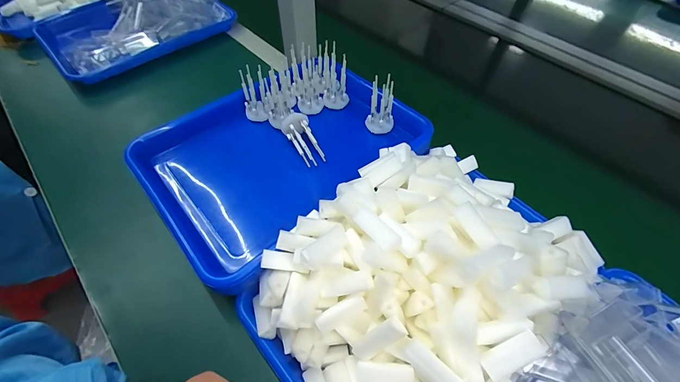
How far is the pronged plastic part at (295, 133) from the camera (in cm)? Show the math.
Opposite edges: (289, 114), (325, 161)
Physical size ≈ 7.9 cm
Size in pixels = √((325 − 289)² + (161 − 114)²) = 59 px
Focal length ≈ 320 px
Distance = focal length × physical size ÷ size in pixels = 320 × 7.9 ÷ 59 = 42.8 cm
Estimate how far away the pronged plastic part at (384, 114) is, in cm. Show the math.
Opposite edges: (377, 75), (376, 134)
Physical size ≈ 7.9 cm
Size in pixels = √((377 − 376)² + (134 − 75)²) = 59 px
Distance = focal length × physical size ÷ size in pixels = 320 × 7.9 ÷ 59 = 42.8 cm
